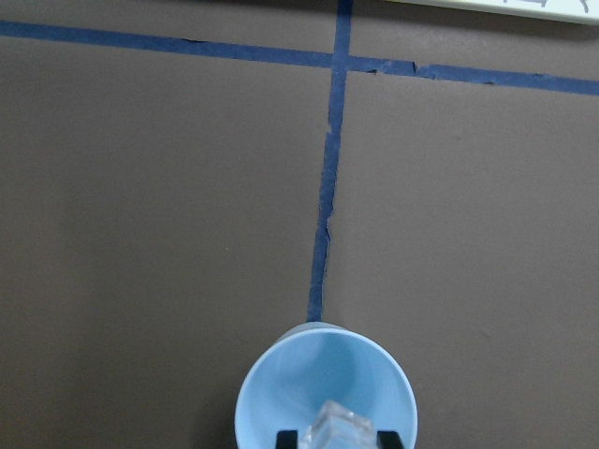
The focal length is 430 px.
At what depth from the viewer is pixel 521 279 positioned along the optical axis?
0.271 metres

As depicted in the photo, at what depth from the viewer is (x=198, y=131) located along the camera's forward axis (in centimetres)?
27.5

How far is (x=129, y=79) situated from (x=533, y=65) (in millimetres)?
261

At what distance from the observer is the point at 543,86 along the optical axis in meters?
0.279

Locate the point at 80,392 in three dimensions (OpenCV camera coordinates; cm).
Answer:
(-13.4, 10.3, 26.3)

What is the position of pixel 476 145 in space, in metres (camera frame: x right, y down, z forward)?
(0.112, -0.050, 0.276)

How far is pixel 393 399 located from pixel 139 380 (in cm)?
15.4

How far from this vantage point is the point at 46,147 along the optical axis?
0.273m

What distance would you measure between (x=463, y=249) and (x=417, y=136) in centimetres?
7.7

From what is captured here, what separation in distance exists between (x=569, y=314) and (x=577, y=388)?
45 mm

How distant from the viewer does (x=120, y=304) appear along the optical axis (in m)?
0.267

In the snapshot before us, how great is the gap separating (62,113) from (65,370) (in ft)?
0.526

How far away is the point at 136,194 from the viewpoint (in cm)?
27.2

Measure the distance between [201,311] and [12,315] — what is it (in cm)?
11.6

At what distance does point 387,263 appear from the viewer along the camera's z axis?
271mm

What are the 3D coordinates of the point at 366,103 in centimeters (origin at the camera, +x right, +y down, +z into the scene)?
(4.2, -7.7, 27.7)

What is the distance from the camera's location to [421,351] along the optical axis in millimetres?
267

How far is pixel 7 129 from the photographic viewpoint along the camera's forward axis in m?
0.273
